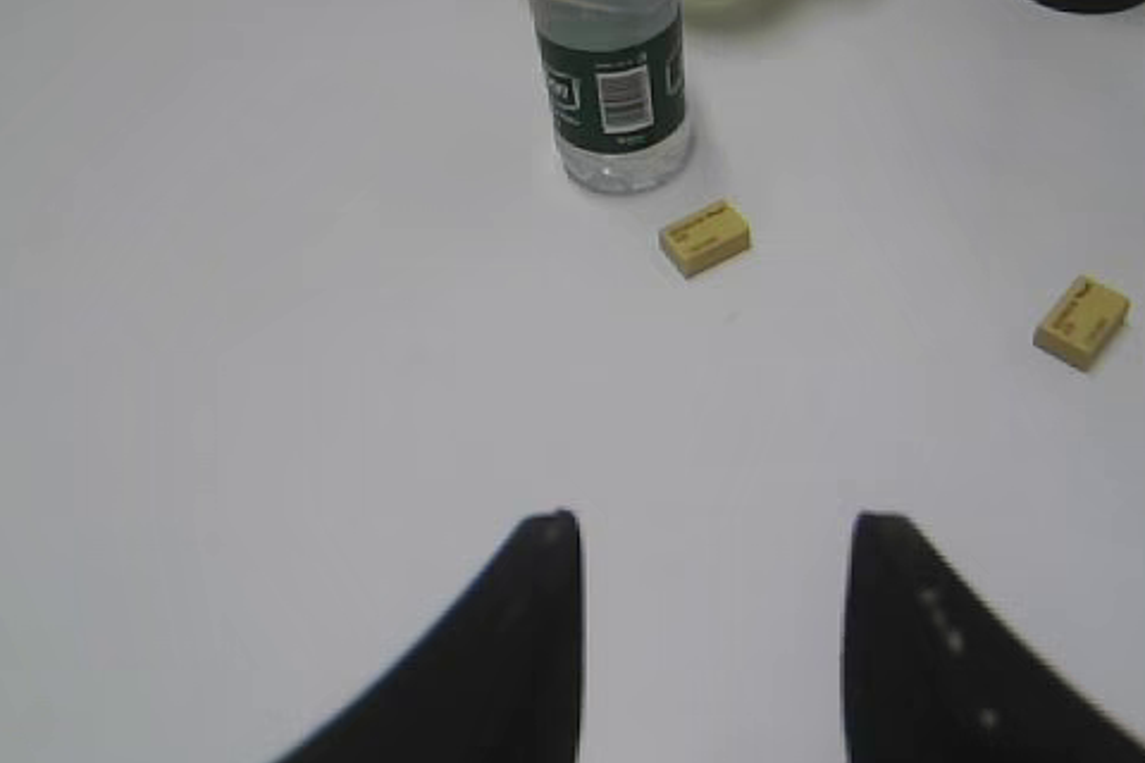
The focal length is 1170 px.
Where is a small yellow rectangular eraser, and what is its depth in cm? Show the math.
Location: (1091, 313)
Edges: (1058, 303), (1107, 341)
Size in the image = √((1107 - 1058)² + (341 - 303)²) = 62 px
Physical size ≈ 2.2 cm
Distance from the camera = focal length · physical size / size in the image = 1170 · 2.2 / 62 = 41.5 cm
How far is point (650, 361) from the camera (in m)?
0.440
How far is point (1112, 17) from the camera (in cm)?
56.9
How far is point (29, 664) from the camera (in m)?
0.371
